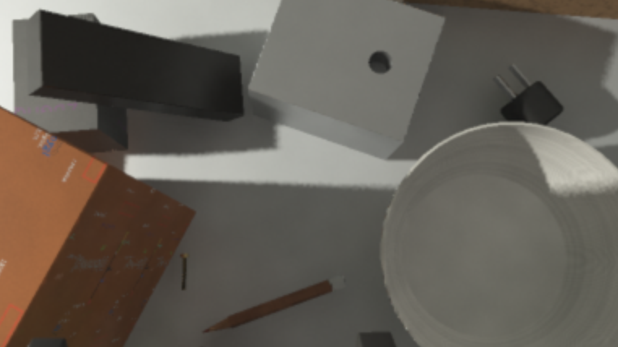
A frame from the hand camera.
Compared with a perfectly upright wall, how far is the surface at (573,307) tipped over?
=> 29 degrees.
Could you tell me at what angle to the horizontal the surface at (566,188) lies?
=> 64 degrees.
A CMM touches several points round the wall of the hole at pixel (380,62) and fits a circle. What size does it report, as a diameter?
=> 1.4 cm.
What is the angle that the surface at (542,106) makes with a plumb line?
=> 89 degrees.
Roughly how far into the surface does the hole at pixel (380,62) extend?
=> 1.9 cm.
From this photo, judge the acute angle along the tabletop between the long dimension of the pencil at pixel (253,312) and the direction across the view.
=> 21 degrees.
